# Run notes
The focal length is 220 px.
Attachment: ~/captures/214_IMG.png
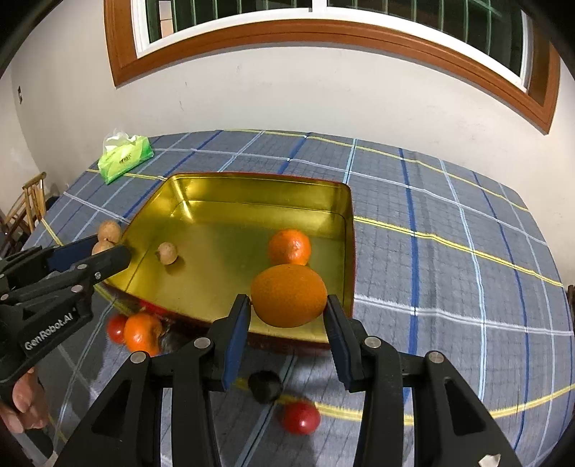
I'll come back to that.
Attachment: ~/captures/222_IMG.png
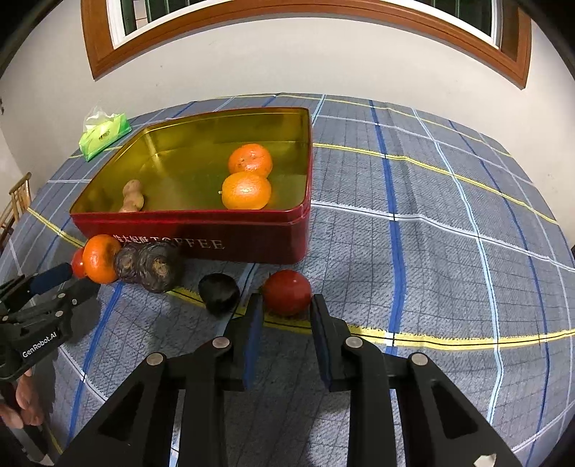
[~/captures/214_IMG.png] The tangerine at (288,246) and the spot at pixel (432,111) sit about 21.6 inches from each other.
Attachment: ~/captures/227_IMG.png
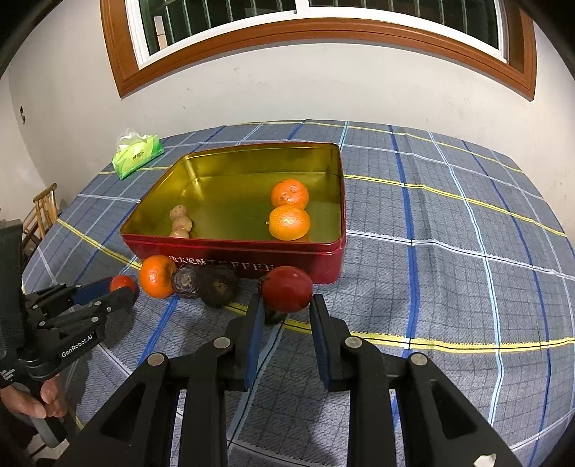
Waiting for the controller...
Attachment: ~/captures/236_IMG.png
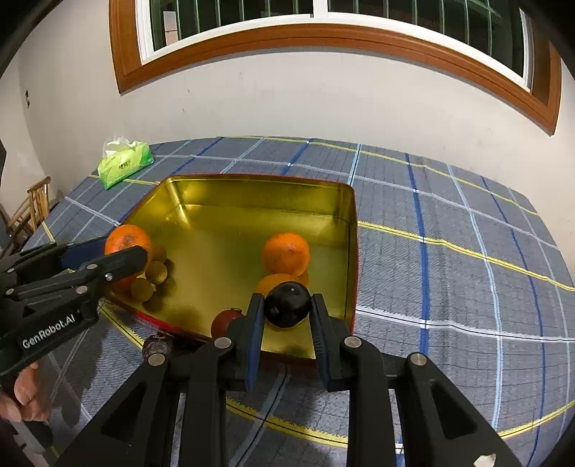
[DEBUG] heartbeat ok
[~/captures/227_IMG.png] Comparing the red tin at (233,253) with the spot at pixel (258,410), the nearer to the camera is the spot at pixel (258,410).
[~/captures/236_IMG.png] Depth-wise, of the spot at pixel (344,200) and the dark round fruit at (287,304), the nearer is the dark round fruit at (287,304).
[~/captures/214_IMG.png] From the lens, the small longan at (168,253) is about 8.5 inches away.
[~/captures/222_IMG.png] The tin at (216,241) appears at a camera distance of 5.5 inches.
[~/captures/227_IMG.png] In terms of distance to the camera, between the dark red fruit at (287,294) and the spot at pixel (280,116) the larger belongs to the spot at pixel (280,116).
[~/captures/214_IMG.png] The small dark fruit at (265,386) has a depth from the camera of 5.3 inches.
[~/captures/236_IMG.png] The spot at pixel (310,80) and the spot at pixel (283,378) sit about 23.4 inches from each other.
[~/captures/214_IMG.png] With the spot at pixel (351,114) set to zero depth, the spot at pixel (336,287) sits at -11.1 inches.
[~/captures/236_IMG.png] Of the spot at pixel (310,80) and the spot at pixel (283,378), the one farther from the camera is the spot at pixel (310,80).
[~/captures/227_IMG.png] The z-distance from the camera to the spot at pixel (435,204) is 9.4 inches.
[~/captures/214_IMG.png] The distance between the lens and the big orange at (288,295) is 4.1 inches.
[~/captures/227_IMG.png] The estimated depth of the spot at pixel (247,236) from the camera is 9.3 inches.
